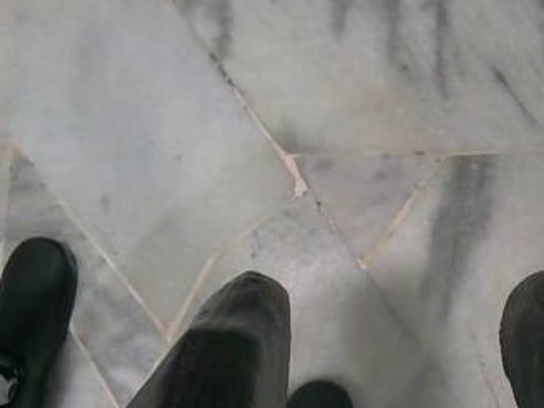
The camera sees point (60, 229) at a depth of twenty-seven inches.
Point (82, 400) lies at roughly twenty-six inches from the camera.
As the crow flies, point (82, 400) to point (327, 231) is eleven inches.
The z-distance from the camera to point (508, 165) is twenty-five inches.
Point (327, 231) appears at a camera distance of twenty-five inches.
